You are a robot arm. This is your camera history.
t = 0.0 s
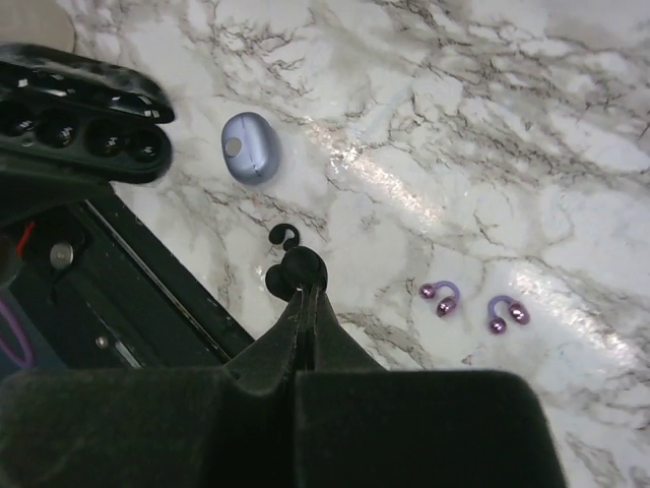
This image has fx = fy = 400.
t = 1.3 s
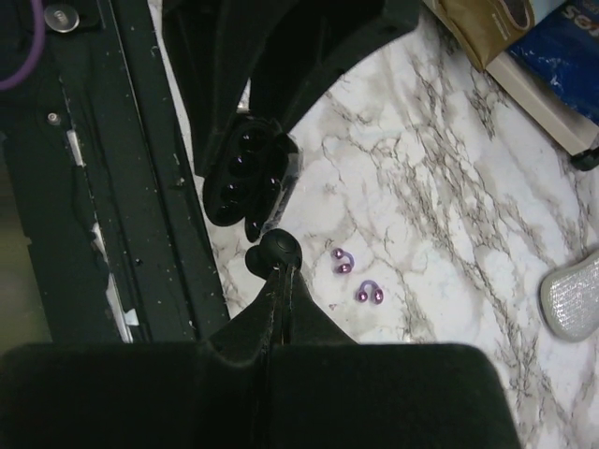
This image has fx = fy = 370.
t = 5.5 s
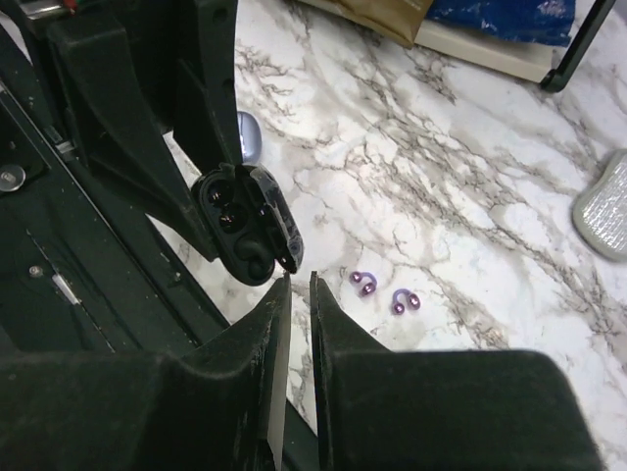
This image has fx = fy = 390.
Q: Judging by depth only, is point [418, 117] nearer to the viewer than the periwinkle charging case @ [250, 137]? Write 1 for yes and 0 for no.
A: 0
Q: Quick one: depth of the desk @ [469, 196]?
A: 45.0 cm
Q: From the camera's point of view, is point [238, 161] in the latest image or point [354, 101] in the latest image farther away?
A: point [354, 101] in the latest image
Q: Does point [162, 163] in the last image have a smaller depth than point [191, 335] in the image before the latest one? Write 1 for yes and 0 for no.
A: 1
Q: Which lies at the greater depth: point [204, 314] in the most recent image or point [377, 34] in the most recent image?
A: point [377, 34] in the most recent image
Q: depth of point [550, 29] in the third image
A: 42.3 cm
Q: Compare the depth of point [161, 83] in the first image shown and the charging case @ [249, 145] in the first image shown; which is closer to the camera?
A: the charging case @ [249, 145] in the first image shown
